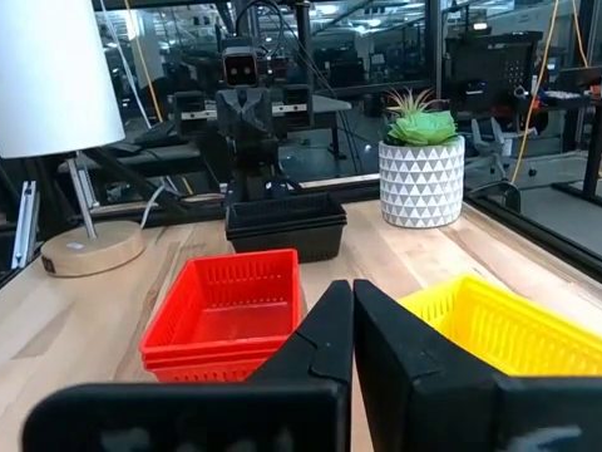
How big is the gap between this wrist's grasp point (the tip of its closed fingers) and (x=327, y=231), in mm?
418

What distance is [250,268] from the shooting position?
0.423 m

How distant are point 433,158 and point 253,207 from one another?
0.887 feet

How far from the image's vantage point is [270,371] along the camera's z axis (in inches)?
2.41

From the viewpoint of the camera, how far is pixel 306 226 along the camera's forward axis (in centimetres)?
51.9

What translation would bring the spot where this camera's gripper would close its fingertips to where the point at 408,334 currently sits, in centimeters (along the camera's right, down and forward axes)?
(0.5, 0.1, -3.6)

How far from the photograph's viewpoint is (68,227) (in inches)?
28.28

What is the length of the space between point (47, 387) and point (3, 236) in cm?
47.5

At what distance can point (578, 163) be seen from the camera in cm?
374.8

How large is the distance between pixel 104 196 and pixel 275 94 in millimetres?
467

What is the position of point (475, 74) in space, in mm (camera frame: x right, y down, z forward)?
(1001, -864, 2296)

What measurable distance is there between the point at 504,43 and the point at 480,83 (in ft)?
0.770

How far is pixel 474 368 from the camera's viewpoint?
0.200 ft

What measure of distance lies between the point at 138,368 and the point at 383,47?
3858 mm

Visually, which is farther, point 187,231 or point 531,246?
point 187,231

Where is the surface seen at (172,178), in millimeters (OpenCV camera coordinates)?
(-342, -125, 1103)

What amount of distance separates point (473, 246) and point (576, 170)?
3.851 m

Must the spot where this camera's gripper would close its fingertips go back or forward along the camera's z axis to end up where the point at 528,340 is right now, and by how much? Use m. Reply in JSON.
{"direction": "forward", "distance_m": 0.182}

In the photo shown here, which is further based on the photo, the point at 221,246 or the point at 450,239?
the point at 221,246

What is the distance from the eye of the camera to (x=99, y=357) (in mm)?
400

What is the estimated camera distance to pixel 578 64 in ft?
10.553

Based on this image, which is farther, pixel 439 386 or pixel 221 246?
pixel 221 246

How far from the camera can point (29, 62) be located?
48.2 centimetres

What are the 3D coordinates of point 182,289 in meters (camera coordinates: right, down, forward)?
(-0.108, 0.058, 0.377)

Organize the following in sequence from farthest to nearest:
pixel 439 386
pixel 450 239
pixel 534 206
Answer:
pixel 534 206 → pixel 450 239 → pixel 439 386

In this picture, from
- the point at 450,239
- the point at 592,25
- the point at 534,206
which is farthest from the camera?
the point at 592,25

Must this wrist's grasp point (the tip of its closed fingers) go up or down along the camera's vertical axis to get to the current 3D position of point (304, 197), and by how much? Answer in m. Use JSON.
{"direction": "up", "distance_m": 0.061}
